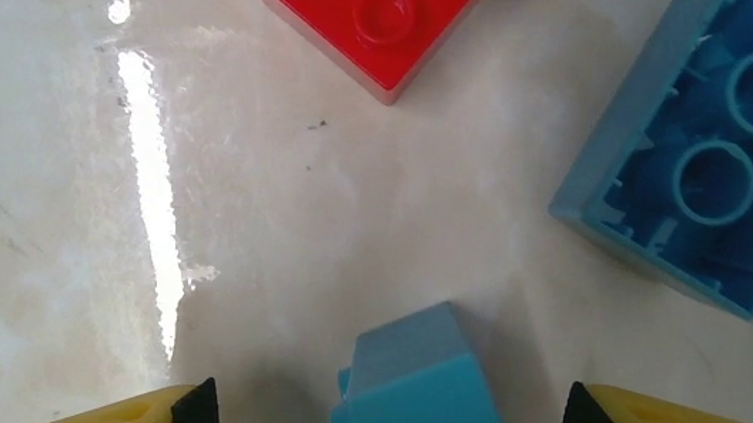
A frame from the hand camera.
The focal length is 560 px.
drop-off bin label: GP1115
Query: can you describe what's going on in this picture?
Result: a few chunky plastic toy bricks are lying on a pale, slightly marked surface, with a red one at the top and blue ones to the right and bottom. yellow and black gripper tips poke in at the lower corners. a bright streak of light reflects off the surface on the left.
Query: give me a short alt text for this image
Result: toy bricks on a pale shiny surface, seen from between a gripper's fingers.
Query: Compute the lateral displacement of the upturned blue brick @ 708,140 from the center of the fingertips. A rough figure will do. Answer in a sentence.
Result: The arm's lateral step to align the jaws with the upturned blue brick @ 708,140 is 2 inches to the right.
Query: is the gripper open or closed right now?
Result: open, fingers apart
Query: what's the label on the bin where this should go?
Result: the bin label is GP1115.
